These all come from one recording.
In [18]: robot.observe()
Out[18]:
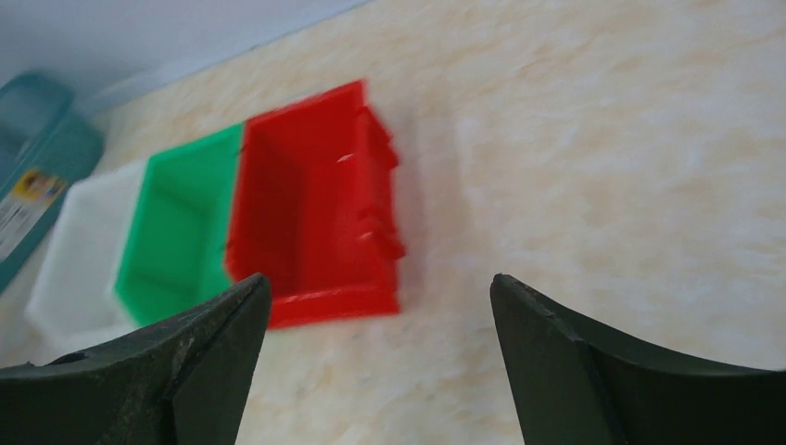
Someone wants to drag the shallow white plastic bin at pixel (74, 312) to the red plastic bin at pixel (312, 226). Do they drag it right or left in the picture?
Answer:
Right
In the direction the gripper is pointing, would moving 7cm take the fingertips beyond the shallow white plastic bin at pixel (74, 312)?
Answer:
No
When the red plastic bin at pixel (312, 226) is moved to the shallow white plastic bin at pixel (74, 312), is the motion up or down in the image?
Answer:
Down
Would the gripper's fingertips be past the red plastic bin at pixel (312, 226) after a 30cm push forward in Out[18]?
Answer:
Yes
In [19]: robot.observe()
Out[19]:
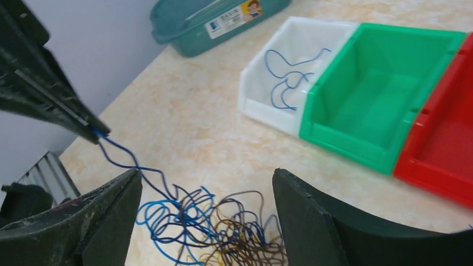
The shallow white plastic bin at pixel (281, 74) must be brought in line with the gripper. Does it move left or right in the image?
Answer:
Left
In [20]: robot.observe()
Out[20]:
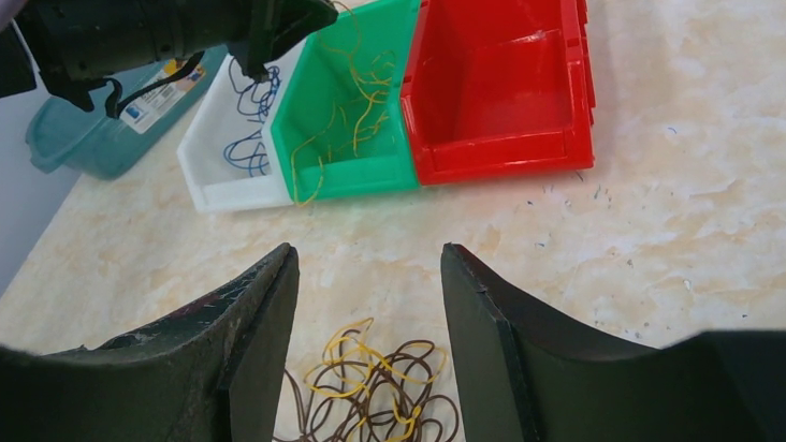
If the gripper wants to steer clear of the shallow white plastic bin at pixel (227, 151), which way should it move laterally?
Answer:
Right
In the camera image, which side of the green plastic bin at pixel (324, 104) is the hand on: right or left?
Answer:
Right
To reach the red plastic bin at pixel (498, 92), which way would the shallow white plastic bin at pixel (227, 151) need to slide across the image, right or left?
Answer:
Right
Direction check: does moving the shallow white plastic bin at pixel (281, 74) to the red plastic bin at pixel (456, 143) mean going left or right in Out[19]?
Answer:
Right
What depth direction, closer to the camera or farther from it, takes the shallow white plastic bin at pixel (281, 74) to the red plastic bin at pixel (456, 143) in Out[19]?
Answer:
Closer
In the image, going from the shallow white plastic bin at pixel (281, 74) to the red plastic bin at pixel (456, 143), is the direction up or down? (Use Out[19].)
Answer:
Down
